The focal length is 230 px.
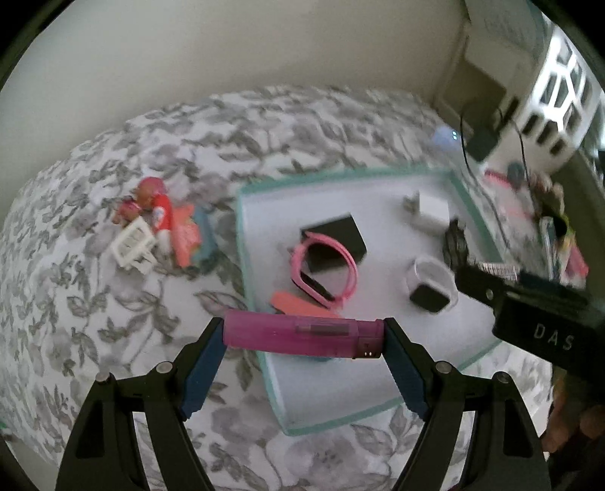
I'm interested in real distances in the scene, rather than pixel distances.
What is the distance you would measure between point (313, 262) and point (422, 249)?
5.30 inches

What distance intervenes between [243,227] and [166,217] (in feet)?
0.30

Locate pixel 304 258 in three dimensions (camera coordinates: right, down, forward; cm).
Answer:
(0.3, -0.1, 21.9)

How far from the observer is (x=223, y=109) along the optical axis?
336 millimetres

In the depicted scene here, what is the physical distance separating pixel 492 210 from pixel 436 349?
0.26m

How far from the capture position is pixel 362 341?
10.4 cm

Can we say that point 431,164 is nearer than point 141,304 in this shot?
No

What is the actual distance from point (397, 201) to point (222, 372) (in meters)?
0.27

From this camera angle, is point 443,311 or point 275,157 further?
point 275,157

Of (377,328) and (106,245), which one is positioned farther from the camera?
(106,245)

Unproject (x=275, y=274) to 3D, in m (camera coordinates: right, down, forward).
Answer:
(-0.025, 0.014, 0.218)

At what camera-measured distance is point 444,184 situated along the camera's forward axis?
0.28 meters

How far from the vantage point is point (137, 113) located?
351 millimetres

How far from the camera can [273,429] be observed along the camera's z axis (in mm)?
161

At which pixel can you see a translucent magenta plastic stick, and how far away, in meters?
(298, 334), 0.107 meters

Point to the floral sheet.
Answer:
(95, 303)

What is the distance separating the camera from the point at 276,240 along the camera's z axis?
0.23 meters

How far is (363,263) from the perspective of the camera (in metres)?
0.23

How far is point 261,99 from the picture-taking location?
352mm
